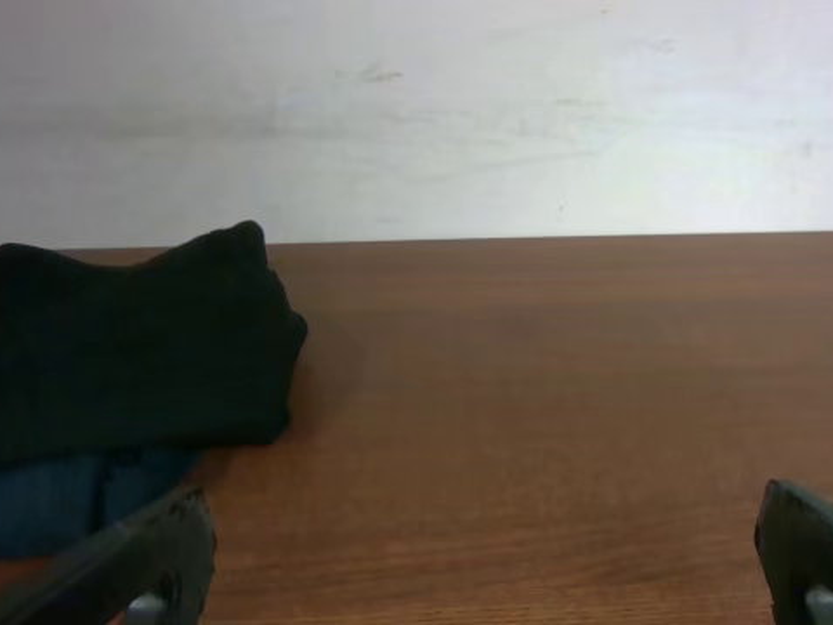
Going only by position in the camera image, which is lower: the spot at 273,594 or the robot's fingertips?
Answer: In the camera image, the spot at 273,594 appears lower than the robot's fingertips.
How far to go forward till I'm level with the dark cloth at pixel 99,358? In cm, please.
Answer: 22.3 cm along the approach axis.
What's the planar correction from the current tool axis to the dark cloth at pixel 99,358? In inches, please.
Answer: It's 9.4 in left and 4.0 in down.
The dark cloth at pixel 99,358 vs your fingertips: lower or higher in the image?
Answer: In the image, the dark cloth at pixel 99,358 appears higher than the fingertips.
